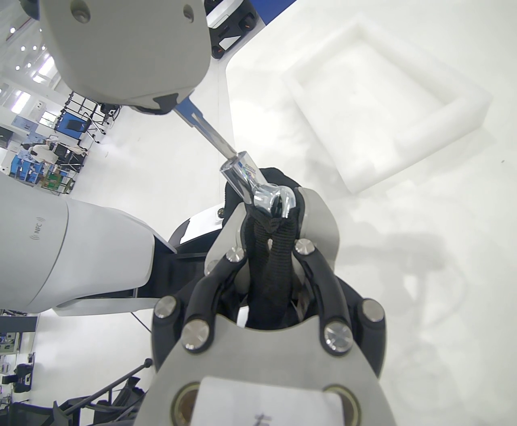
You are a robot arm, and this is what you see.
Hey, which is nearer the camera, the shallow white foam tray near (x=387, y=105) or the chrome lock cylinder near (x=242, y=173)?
The chrome lock cylinder.
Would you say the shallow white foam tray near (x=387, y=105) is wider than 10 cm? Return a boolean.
True
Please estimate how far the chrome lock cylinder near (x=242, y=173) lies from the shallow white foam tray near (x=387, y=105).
10.5 in.
